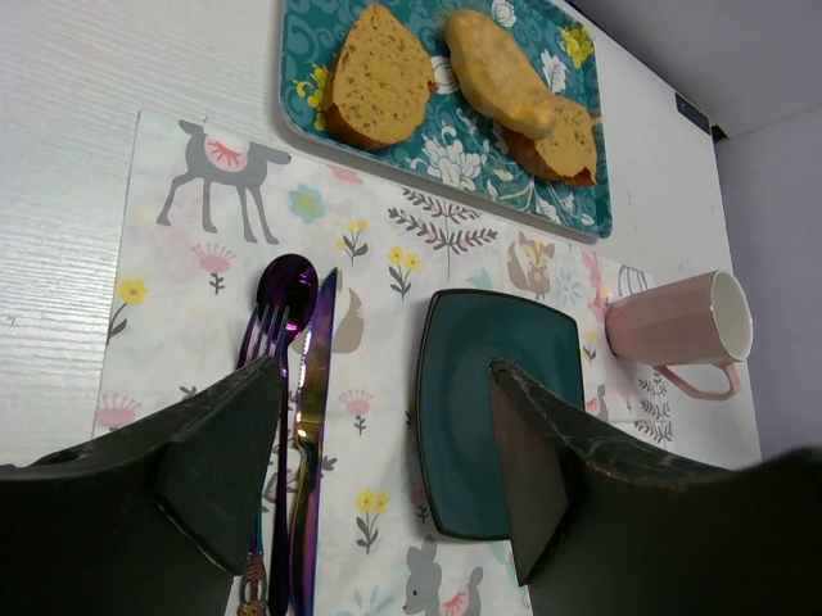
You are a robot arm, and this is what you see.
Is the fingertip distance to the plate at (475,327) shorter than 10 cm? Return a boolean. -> false
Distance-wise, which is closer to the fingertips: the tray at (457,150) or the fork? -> the fork
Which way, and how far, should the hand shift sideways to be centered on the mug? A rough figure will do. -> 26 cm right
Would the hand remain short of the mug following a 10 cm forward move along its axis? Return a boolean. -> true
